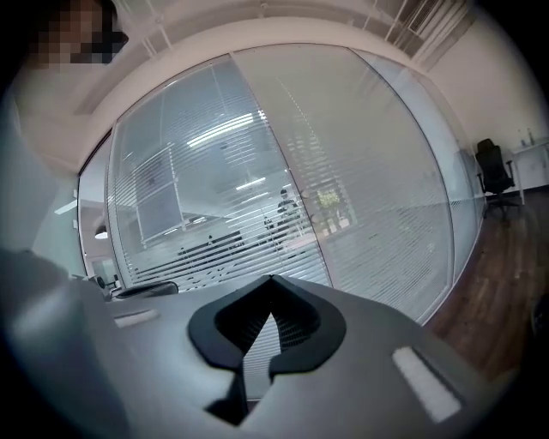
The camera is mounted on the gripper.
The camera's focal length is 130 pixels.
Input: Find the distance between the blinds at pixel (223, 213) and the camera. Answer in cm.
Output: Estimated at 44.8cm.
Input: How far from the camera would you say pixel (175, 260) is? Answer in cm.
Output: Maybe 43.7cm.
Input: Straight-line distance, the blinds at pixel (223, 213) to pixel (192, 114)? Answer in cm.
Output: approx 53.5cm
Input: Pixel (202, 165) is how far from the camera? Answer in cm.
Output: That's 45.8cm.
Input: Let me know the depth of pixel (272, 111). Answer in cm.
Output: Maybe 46.3cm.
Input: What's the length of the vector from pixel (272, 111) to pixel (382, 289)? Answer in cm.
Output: Around 90.8cm.
